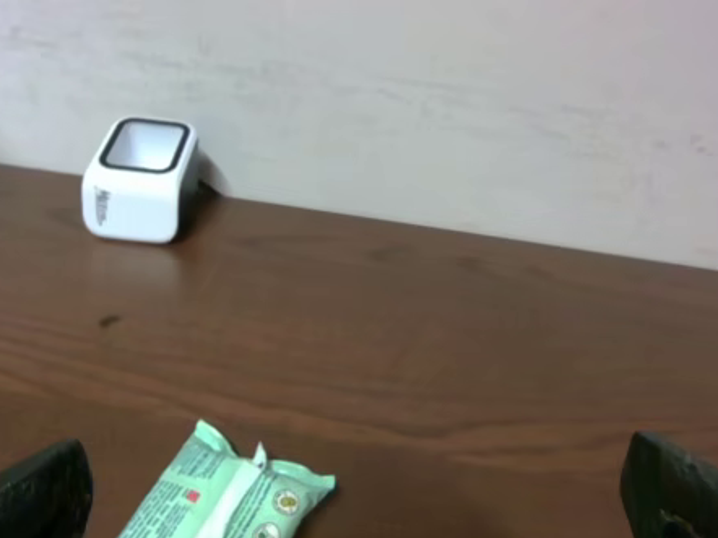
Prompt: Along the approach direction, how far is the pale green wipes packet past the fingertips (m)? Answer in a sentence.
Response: The approach-axis offset between the TCP and the pale green wipes packet is 0.104 metres.

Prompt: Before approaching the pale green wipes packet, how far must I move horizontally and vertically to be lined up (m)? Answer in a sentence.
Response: The lateral and vertical move bringing the gripper in line with the pale green wipes packet is 0.055 metres to the left and 0.115 metres down.

